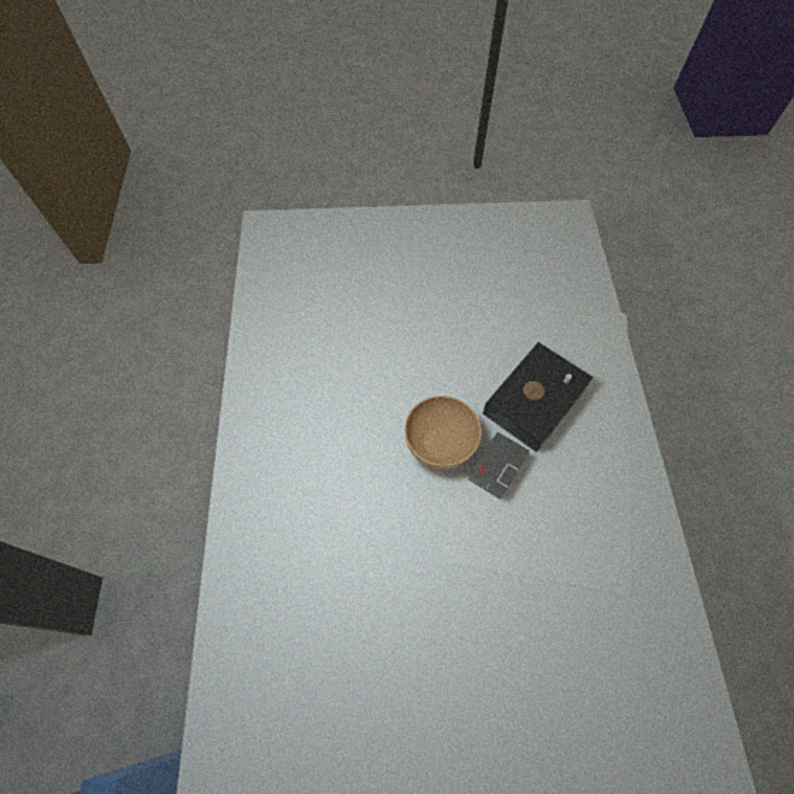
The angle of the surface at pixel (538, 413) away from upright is 90 deg.
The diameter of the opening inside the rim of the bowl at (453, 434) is 153 mm.
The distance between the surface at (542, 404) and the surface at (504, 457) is 150 mm.
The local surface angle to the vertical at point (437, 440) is 90 deg.
